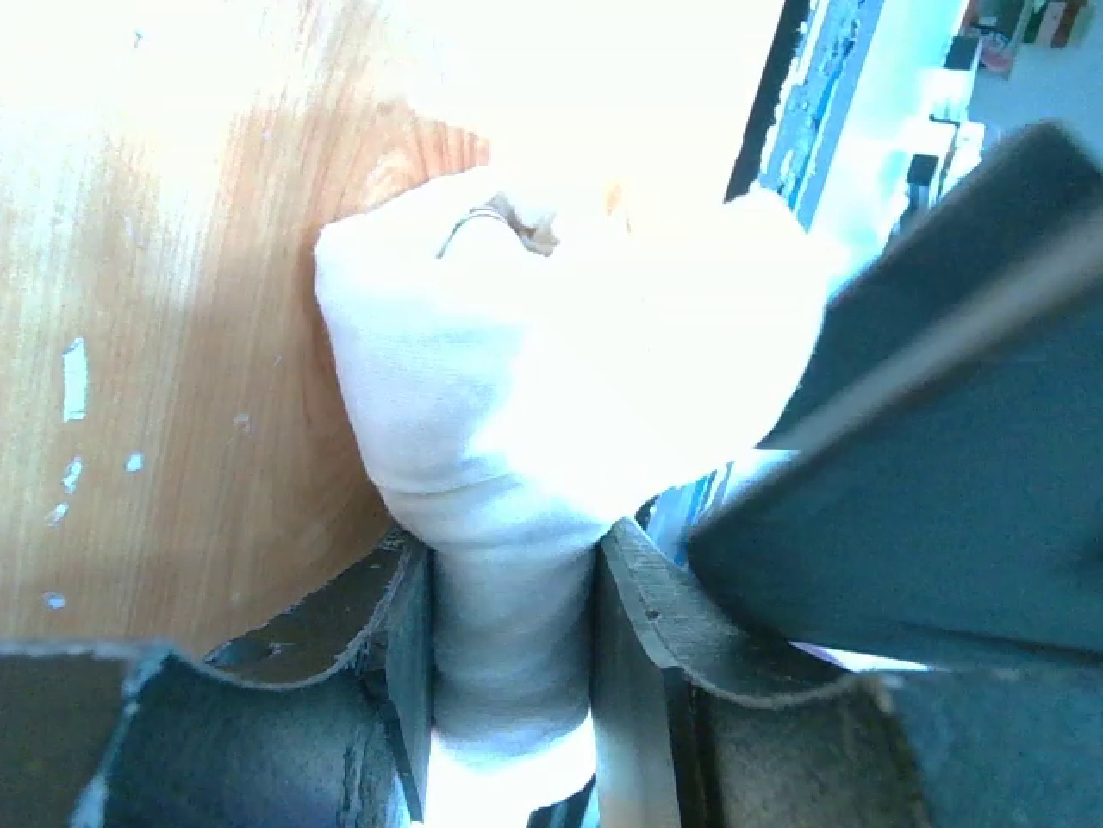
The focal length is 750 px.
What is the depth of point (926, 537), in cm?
7.0
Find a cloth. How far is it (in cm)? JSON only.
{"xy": [560, 378], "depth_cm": 9.4}
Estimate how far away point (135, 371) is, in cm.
8.6
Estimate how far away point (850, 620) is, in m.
0.075
